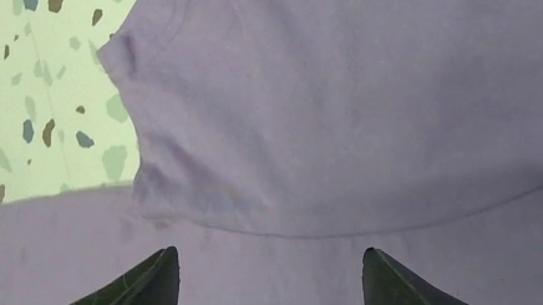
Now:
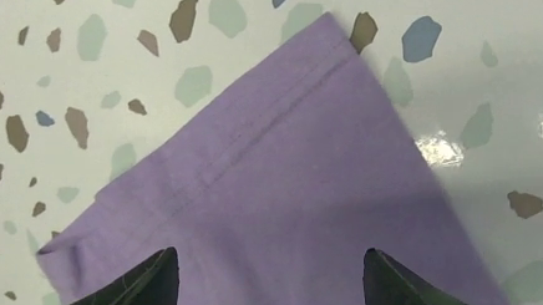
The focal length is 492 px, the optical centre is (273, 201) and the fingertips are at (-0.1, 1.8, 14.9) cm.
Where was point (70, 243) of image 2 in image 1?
[124, 35]
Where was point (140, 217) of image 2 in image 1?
out of view
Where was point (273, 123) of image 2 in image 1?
out of view
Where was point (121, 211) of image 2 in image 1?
out of view
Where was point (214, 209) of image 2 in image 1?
out of view
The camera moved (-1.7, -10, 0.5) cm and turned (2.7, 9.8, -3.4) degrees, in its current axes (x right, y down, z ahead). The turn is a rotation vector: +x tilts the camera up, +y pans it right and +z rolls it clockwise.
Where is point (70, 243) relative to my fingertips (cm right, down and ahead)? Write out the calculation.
Match in image 1: (124, 35)
Lens distortion: small
With the camera's turn undone = (124, 35) rotated by (-2.7, -9.8, 3.4) degrees = (40, 39)
Shift in y = 39 - 243 = -204 px
Pixels from centre = 39 - 201 = -162 px
Depth = (focal length · move down - pixels from centre · move ahead) / shift = (492 · (-10) - (-162) · 0.5) / (-204) = (-4920 - (-81)) / (-204) = -4839 / (-204) = 23.7 cm
Right of the camera = (x - centre x) · depth / focal length = (70 - 273) · 23.7 / 492 = -9.8 cm
Down from the camera = (y - centre y) · depth / focal length = (243 - 201) · 23.7 / 492 = 2.0 cm
Offset = (right, down, depth) - fingertips = (-9.8, 2.0, 23.7) - (-0.1, 1.8, 14.9) = (-9.7, 0.2, 8.8) cm
Is that point where the fingertips would close? no
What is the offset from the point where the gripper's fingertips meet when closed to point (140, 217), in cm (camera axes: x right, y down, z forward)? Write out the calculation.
Match in image 1: out of view, so can't triangulate
Estimated depth ≈ 22.2 cm
Right of the camera = (x - centre x) · depth / focal length = (140 - 273) · 22.2 / 492 = -6.0 cm
Down from the camera = (y - centre y) · depth / focal length = (217 - 201) · 22.2 / 492 = 0.7 cm
Offset = (right, down, depth) - fingertips = (-6.0, 0.7, 22.2) - (-0.1, 1.8, 14.9) = (-5.9, -1.1, 7.3) cm
Is that point where the fingertips would close? no
